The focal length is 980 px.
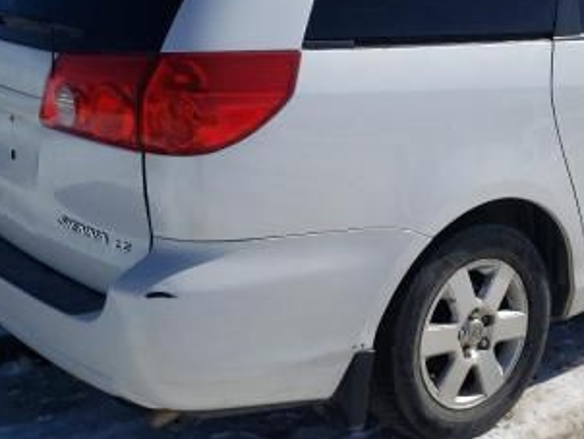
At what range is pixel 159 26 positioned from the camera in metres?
2.42

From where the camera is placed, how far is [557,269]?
3.24 metres

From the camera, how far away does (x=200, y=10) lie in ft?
7.87

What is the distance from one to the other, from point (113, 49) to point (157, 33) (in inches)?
5.3

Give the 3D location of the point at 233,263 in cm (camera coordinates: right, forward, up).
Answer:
(-14, 243, -11)

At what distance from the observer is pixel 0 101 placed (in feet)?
9.50

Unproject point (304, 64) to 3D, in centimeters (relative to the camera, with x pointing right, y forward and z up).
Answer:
(3, 247, 39)

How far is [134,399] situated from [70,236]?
47cm

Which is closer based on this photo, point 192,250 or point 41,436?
point 192,250

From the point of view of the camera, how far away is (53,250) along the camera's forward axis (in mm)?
2798

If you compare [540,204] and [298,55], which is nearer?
[298,55]

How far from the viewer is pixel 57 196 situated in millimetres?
2709

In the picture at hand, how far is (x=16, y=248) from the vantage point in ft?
9.81

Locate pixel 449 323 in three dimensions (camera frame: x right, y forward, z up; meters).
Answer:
(0.48, 2.95, -0.32)

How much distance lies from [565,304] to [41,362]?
1834 millimetres

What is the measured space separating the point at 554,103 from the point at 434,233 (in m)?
0.61

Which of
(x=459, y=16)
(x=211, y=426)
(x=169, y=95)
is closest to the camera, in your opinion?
(x=169, y=95)

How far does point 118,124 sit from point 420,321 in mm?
1023

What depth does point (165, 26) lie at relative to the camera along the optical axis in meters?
2.41

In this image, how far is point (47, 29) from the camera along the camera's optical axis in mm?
2685

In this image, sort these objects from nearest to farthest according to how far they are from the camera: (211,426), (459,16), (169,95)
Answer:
(169,95), (459,16), (211,426)

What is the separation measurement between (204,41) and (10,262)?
3.21 feet

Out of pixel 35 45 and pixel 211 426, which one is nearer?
pixel 35 45
